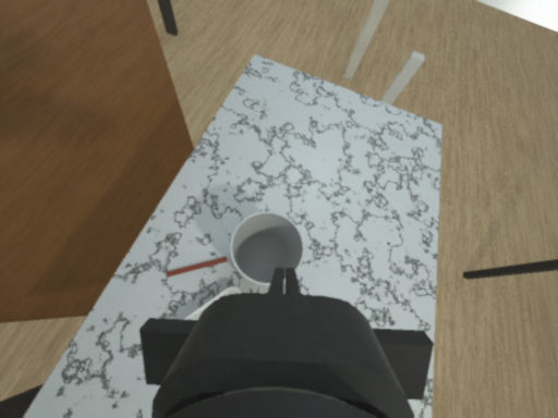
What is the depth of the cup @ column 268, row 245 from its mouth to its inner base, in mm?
99

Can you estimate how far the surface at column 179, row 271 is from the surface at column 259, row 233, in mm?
144

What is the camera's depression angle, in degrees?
66

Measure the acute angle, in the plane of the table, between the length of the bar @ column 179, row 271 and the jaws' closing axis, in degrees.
19

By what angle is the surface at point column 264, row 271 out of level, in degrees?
0

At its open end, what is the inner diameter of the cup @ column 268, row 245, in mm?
94

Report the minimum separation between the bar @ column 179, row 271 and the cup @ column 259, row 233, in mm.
14

